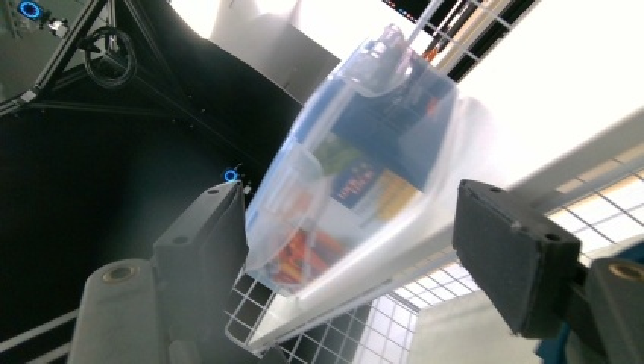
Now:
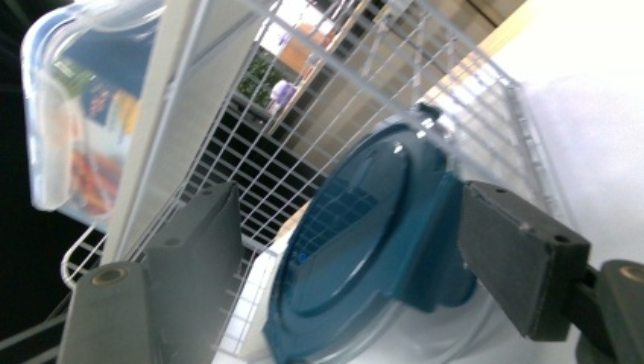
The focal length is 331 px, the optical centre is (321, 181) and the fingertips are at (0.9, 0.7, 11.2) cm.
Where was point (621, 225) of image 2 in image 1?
out of view
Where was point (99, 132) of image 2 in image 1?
[340, 213]
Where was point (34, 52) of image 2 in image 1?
[301, 128]
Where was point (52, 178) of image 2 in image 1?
[255, 247]
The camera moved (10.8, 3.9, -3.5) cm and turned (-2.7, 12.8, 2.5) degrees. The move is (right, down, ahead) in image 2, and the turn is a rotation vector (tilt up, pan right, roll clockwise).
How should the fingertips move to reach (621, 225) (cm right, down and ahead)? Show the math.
Same point in image 1: out of view, so can't triangulate
Estimated depth: about 13.1 cm
Right of the camera = (x - centre x) * depth / focal length = (621 - 321) * 13.1 / 331 = 11.9 cm
Down from the camera = (y - centre y) * depth / focal length = (225 - 181) * 13.1 / 331 = 1.7 cm
From the fingertips = (right, down, depth) - fingertips = (11.9, 1.7, 13.1) - (0.9, 0.7, 11.2) = (11.0, 1.0, 1.9) cm
Would closing now pinch that exact spot? no
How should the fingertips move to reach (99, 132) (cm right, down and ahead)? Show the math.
Same point in image 1: (340, 213)
Lens distortion: small
With the camera's turn undone = (340, 213) rotated by (2.7, -12.8, -2.5) degrees = (267, 198)
Parallax in x = 267 - 99 = 168 px
Pixels from centre = 267 - 321 = -54 px
Depth = (focal length * move right - pixels from centre * move ahead) / parallax = (331 * 10.8 - (-54) * (-3.5)) / 168 = (3574.8 - 189) / 168 = 3385.8 / 168 = 20.2 cm
Right of the camera = (x - centre x) * depth / focal length = (99 - 321) * 20.2 / 331 = -13.5 cm
Down from the camera = (y - centre y) * depth / focal length = (132 - 181) * 20.2 / 331 = -3.0 cm
From the fingertips = (right, down, depth) - fingertips = (-13.5, -3.0, 20.2) - (0.9, 0.7, 11.2) = (-14.4, -3.7, 9.0) cm
Would closing now pinch that exact spot? no
